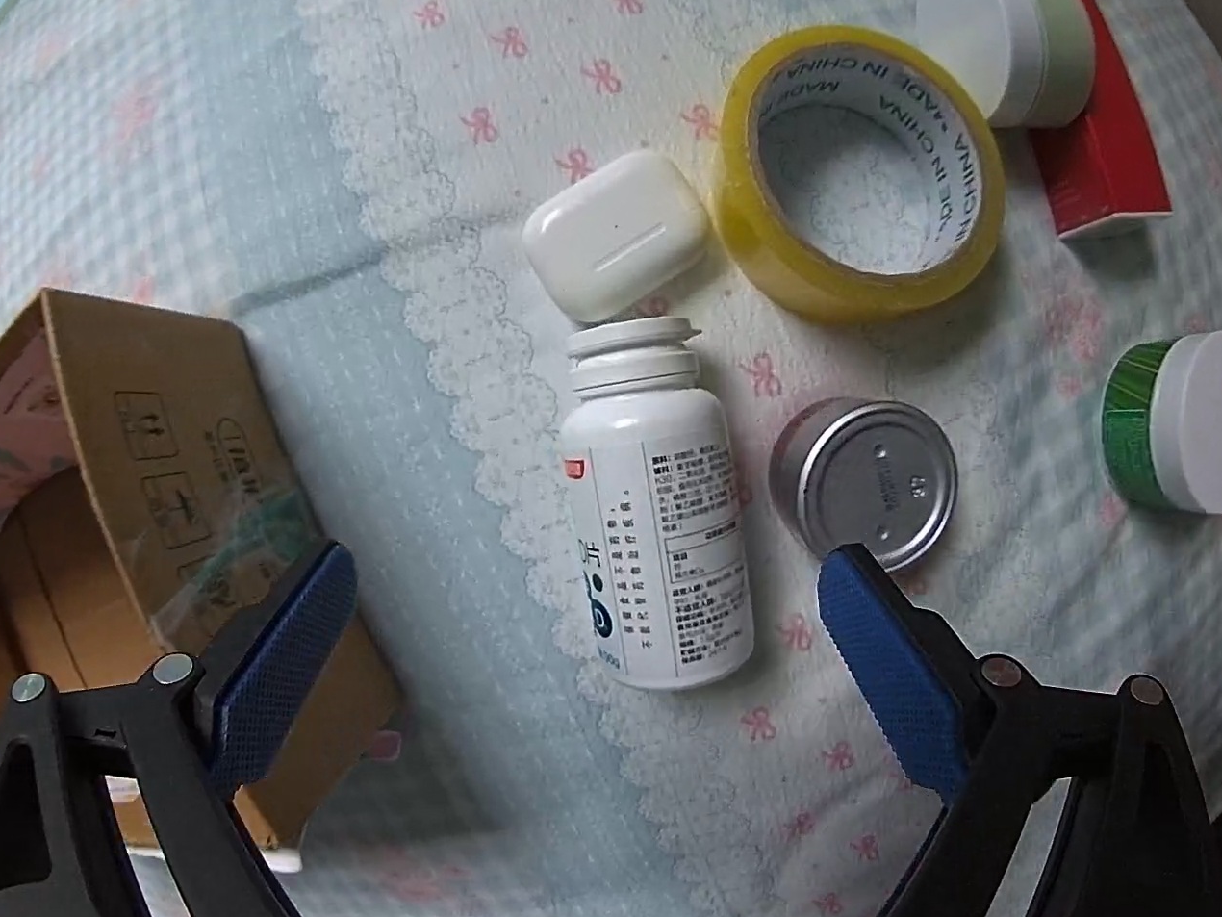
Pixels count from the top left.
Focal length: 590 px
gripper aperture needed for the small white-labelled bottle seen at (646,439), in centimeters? Probably around 4.7 centimeters.
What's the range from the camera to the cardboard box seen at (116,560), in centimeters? I'd say 10.6 centimeters.
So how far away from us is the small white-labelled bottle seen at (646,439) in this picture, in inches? About 6.1 inches.
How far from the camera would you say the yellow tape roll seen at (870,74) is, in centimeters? Roughly 16.5 centimeters.
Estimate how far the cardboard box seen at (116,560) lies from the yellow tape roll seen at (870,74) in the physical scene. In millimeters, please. My estimate is 264 millimeters.
